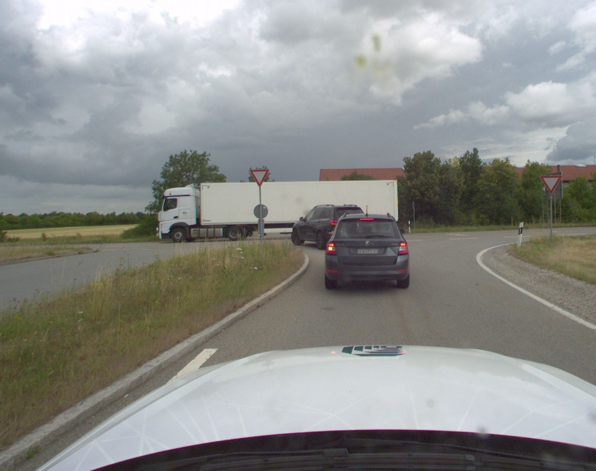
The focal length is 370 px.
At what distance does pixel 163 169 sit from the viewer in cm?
3786

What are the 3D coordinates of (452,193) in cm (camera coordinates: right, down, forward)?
(1622, -430, 3610)

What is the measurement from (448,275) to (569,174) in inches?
2449

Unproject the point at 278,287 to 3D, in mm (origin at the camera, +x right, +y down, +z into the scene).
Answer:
(-299, 931, 7180)

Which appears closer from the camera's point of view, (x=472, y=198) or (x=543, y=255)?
(x=543, y=255)

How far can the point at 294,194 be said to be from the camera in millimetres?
26199

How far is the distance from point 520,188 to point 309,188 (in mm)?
28068

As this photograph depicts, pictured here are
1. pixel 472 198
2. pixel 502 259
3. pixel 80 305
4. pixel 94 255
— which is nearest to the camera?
pixel 80 305

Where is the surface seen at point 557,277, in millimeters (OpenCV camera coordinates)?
(5696, 942, 7287)

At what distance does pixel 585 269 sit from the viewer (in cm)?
759

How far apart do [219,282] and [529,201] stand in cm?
3797

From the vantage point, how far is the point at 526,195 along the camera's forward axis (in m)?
36.2

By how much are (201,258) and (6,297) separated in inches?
163

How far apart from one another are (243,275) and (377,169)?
2398 inches

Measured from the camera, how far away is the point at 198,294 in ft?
21.6

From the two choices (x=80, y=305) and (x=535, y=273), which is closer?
(x=80, y=305)

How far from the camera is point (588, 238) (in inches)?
567

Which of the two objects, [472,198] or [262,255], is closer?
[262,255]

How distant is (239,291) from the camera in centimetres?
648

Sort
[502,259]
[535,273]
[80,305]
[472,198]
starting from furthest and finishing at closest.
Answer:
[472,198] → [502,259] → [535,273] → [80,305]

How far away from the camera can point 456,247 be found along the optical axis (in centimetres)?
1356

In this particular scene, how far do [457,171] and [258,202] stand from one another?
2828cm

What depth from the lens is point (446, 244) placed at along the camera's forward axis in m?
15.1
